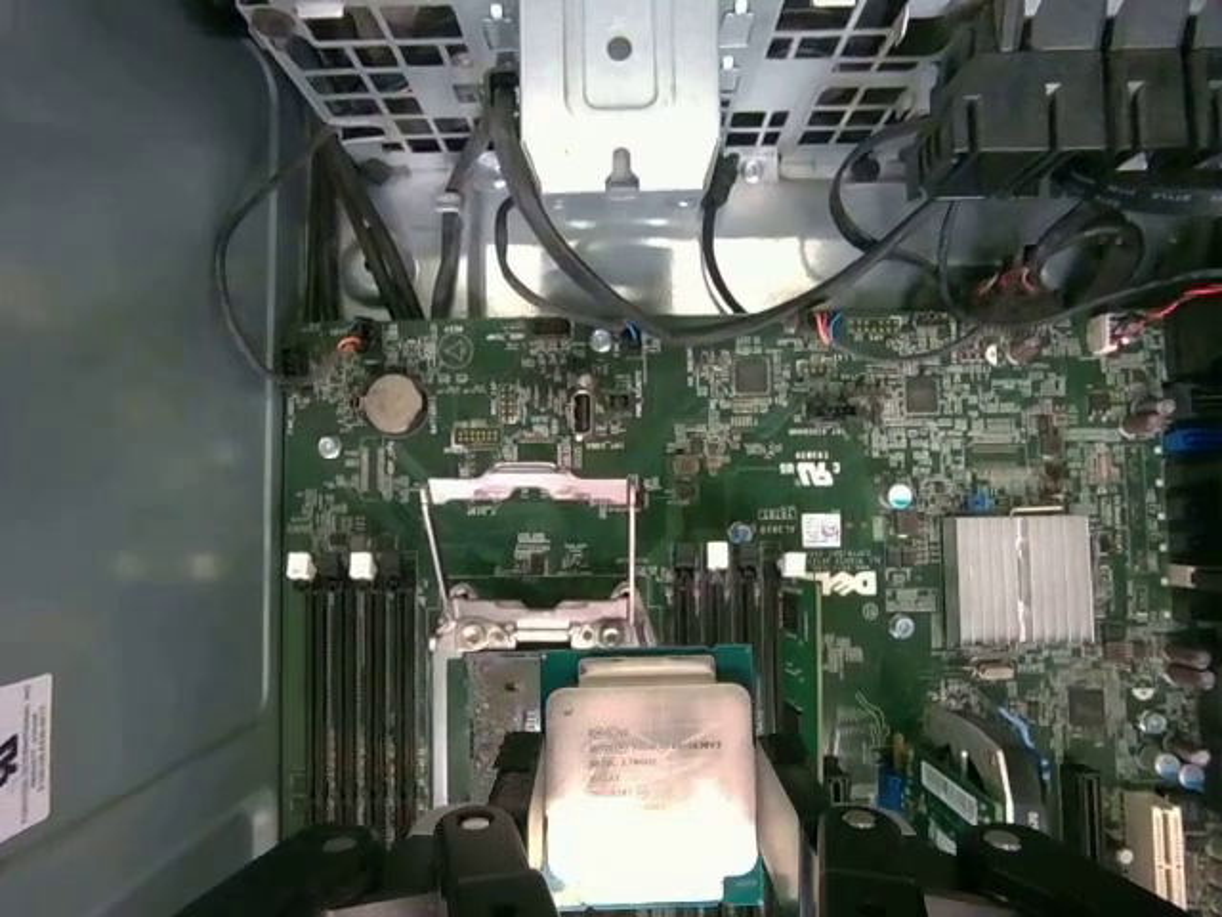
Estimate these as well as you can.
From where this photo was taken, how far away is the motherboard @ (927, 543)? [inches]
The depth is 10.1 in.
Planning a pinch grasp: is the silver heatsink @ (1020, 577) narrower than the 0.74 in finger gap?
Nope.
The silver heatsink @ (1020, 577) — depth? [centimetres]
Estimated at 24.5 cm.
